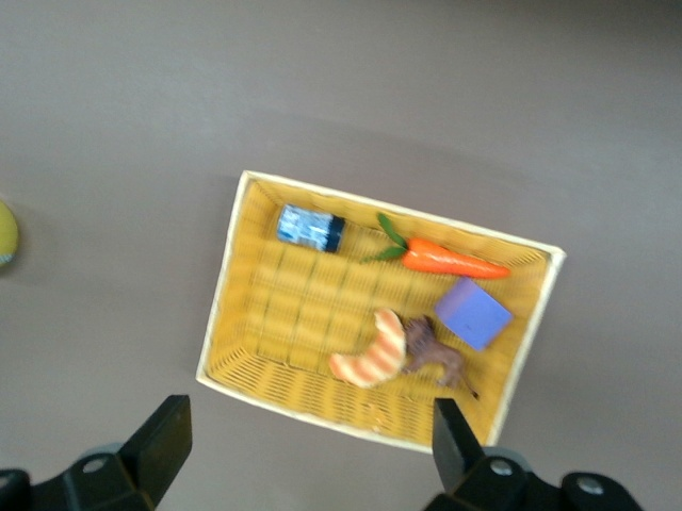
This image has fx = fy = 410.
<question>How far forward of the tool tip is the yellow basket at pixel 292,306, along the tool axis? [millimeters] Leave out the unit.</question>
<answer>401</answer>
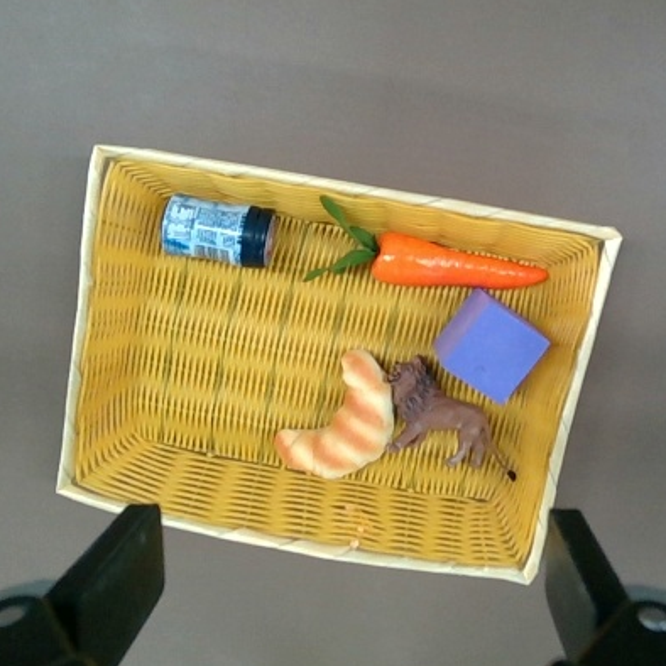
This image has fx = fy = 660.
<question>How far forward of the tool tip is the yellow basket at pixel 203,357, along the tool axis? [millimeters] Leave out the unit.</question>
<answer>390</answer>
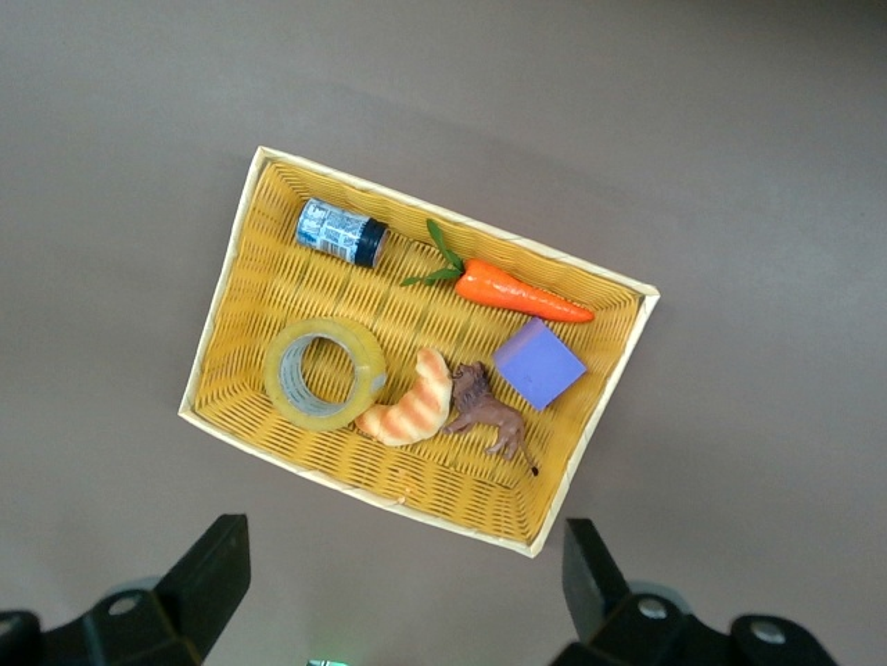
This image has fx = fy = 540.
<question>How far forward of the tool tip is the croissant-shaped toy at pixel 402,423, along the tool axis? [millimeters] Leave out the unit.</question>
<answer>376</answer>
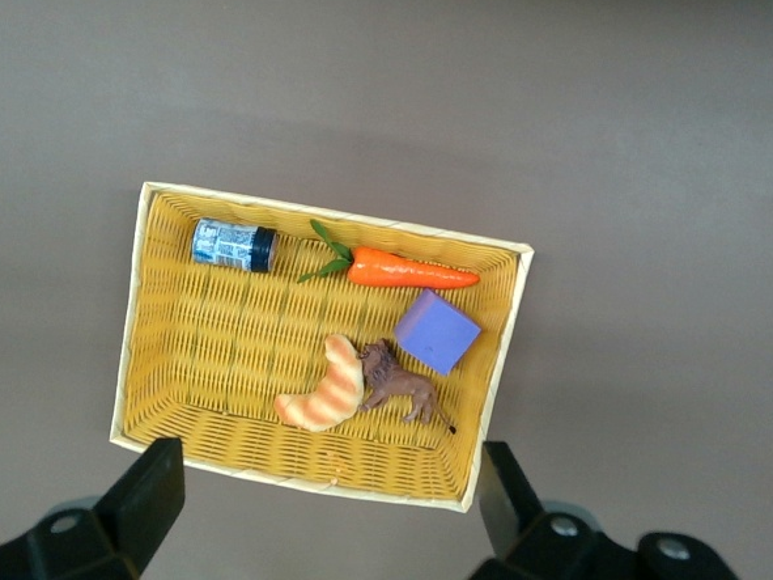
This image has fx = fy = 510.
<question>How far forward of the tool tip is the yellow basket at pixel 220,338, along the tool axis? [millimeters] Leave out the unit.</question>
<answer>406</answer>
